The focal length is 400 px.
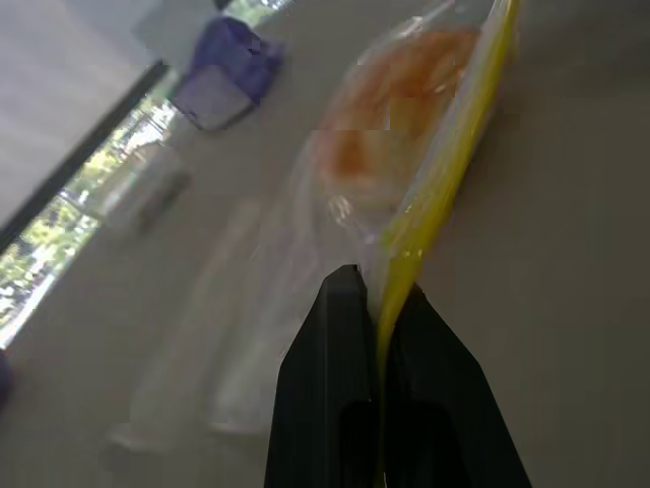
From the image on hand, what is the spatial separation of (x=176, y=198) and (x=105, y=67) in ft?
1.722

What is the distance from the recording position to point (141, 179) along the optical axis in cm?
44.8

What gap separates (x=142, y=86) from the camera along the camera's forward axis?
0.788 metres

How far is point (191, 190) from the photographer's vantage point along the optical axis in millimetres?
389

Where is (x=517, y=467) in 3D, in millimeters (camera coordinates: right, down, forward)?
(26, 30, 54)

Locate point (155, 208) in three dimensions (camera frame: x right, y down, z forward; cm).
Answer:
(-17.6, -4.0, 41.9)

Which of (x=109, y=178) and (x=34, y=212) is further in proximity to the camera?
(x=34, y=212)

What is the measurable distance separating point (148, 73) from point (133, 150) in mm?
424

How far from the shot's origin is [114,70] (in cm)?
76.1

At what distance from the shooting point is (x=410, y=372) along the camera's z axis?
6.1cm

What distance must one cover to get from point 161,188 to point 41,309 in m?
0.226

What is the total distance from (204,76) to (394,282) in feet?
1.343

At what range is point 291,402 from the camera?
0.061 m

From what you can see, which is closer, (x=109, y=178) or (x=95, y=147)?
(x=109, y=178)

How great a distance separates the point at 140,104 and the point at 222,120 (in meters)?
0.456

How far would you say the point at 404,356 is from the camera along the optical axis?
0.063 meters

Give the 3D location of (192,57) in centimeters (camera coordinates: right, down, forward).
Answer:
(-14.0, -20.3, 42.6)

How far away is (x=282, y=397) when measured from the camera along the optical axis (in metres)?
0.062

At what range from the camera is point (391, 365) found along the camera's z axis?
6.6 centimetres

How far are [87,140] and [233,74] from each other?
47.2 cm
